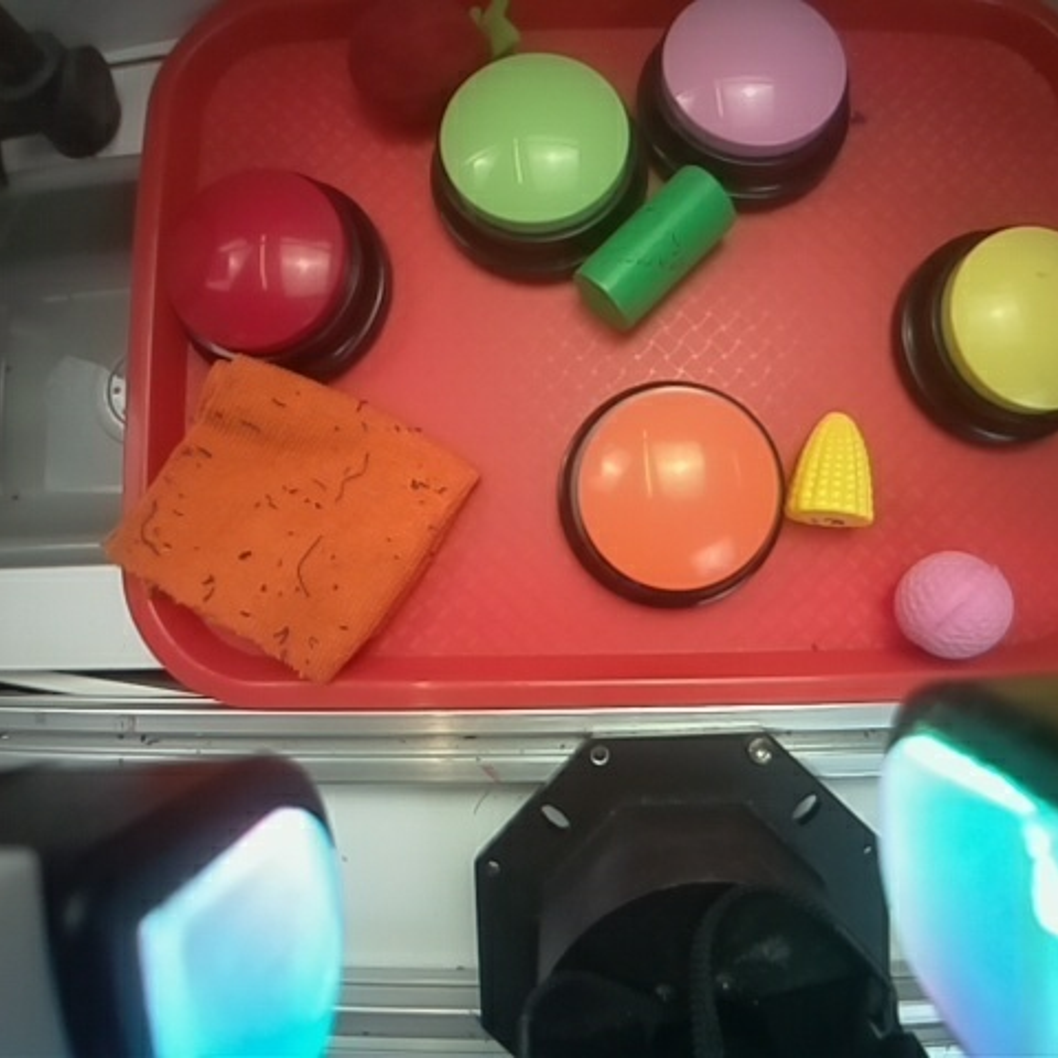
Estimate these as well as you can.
width of the ball in scene = 4.3 cm
the ball depth estimate = 26.0 cm
